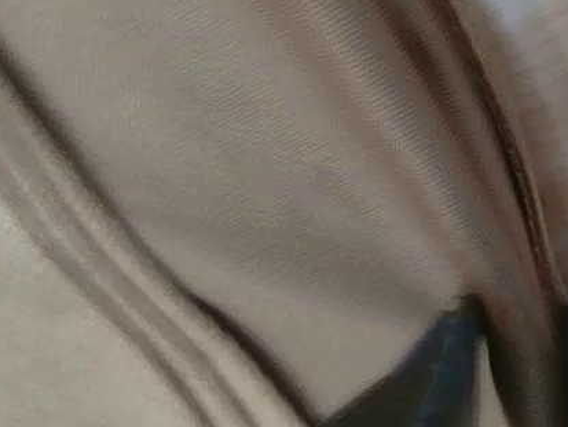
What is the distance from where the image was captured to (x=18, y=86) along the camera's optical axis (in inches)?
6.25

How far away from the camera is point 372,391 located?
0.331 feet

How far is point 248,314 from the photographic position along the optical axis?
0.168 m

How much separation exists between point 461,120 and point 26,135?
7.3 cm

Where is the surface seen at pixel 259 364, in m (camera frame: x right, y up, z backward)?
(-0.004, -0.028, -0.172)

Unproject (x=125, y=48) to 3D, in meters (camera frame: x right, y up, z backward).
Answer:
(-0.023, 0.025, -0.149)

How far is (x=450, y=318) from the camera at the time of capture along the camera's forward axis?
128 millimetres

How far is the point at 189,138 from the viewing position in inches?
6.00

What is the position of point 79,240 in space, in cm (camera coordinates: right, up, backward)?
(-3.4, -0.5, -16.9)

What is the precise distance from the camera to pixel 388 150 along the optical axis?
13.9 centimetres

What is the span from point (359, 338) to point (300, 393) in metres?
0.019

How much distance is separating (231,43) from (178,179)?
0.027 m

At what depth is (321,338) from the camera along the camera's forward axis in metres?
0.165

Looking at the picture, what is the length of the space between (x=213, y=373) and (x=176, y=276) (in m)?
0.021

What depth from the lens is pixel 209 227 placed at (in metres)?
0.160

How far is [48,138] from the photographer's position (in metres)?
0.161
